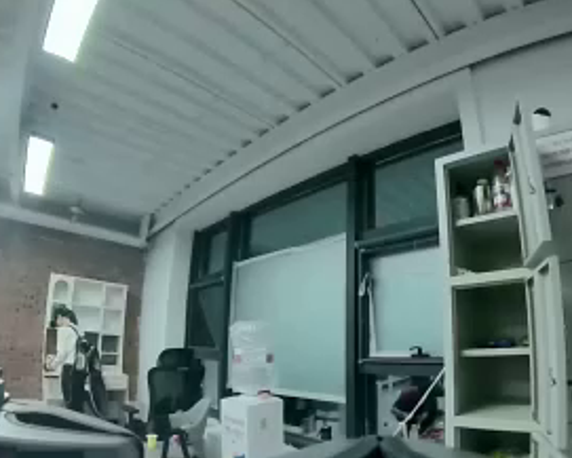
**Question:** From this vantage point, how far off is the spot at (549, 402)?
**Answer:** 0.49 m.

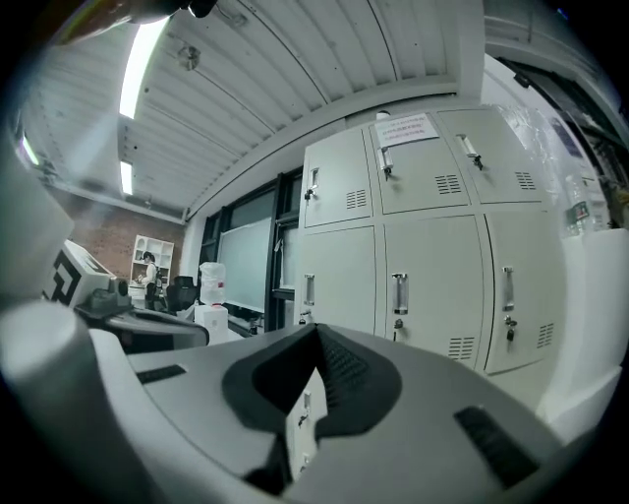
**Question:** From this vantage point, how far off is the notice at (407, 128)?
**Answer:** 0.40 m.

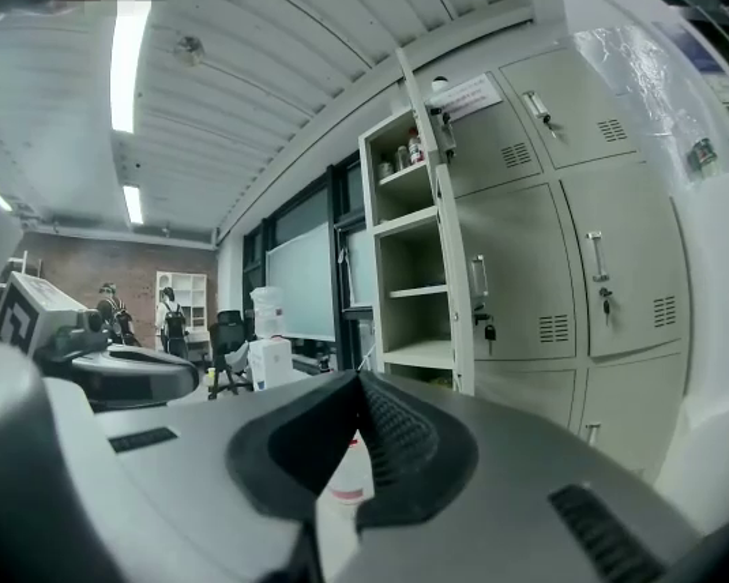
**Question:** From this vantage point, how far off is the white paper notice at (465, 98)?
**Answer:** 0.46 m.

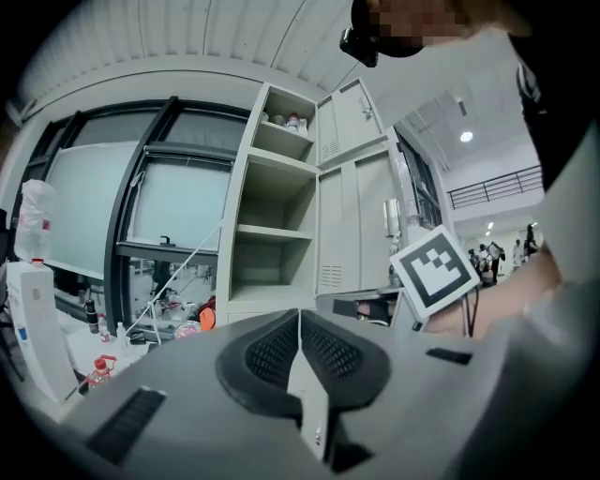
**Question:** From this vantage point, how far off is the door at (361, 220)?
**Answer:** 0.36 m.

